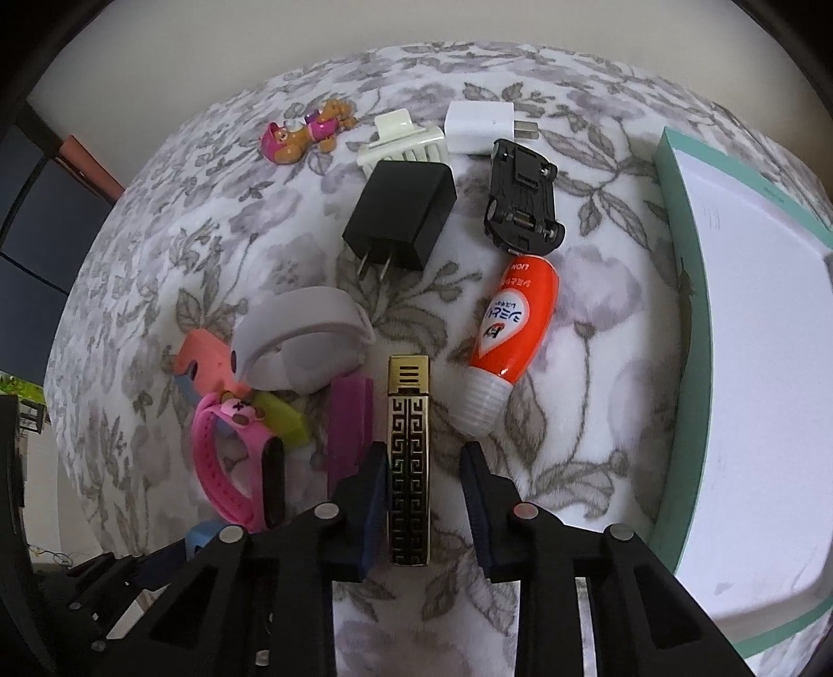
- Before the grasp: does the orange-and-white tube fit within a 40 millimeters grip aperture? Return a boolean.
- True
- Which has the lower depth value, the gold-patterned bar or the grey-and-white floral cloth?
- The gold-patterned bar
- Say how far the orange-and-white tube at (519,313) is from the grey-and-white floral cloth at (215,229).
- 245 millimeters
